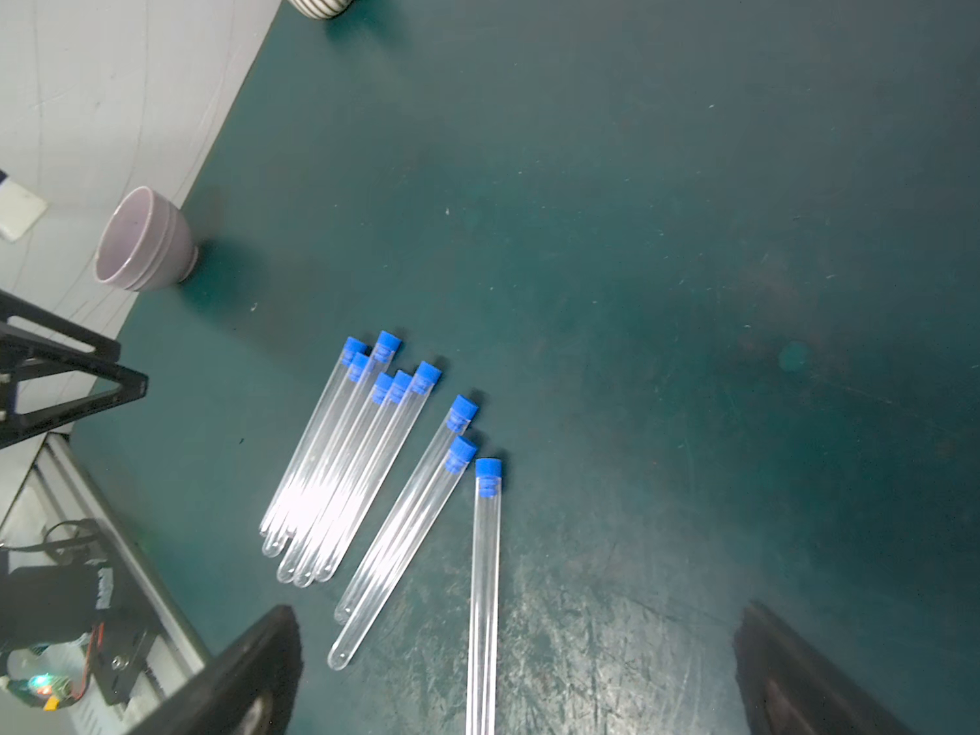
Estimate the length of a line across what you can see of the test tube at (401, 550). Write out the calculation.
Physical size ≈ 16.6 cm
Endpoints: (332, 668), (467, 440)
Apparent size = √((467 − 332)² + (668 − 440)²) = 265 px
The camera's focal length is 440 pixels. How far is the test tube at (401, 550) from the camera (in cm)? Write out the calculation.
Distance from the camera = focal length × physical size ÷ apparent size = 440 × 16.6 ÷ 265 = 27.6 cm
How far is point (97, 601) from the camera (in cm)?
38.8
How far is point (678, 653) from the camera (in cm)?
20.5
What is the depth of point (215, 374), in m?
0.448
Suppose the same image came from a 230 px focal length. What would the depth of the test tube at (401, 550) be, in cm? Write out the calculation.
Distance from the camera = focal length × physical size ÷ apparent size = 230 × 16.6 ÷ 265 = 14.4 cm
